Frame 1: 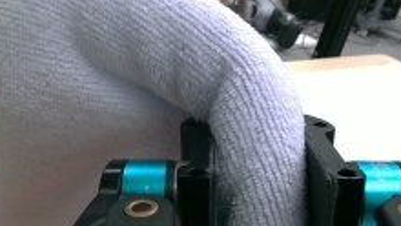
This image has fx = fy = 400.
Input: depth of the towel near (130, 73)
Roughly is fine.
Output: around 0.10 m
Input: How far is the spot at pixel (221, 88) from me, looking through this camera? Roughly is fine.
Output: around 0.09 m
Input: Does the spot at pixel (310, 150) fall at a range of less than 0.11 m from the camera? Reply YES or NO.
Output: YES
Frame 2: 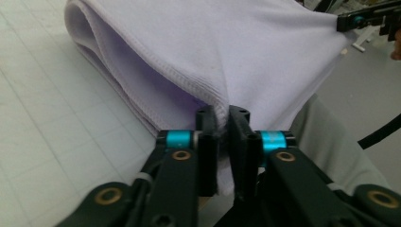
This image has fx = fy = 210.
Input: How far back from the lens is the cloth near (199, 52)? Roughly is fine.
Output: around 0.15 m
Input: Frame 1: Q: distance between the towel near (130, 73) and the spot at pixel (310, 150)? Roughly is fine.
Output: around 0.05 m
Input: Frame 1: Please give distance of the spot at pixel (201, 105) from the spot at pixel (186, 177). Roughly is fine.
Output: around 0.02 m
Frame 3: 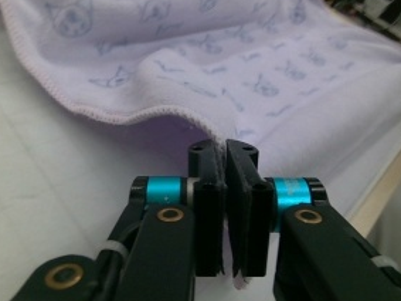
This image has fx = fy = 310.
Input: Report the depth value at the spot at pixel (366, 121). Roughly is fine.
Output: around 0.24 m
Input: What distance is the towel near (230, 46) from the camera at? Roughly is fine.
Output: around 0.26 m
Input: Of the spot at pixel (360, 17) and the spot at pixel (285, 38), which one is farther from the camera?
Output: the spot at pixel (360, 17)
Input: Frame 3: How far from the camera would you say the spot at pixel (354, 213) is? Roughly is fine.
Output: around 0.19 m
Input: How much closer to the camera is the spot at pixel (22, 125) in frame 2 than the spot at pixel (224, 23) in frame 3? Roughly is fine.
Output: 0.15 m
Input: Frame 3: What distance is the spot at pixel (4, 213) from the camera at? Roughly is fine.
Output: around 0.12 m
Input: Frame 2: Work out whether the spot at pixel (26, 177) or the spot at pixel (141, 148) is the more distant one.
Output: the spot at pixel (141, 148)
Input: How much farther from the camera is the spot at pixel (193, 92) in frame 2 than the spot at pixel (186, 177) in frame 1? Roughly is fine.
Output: 0.03 m
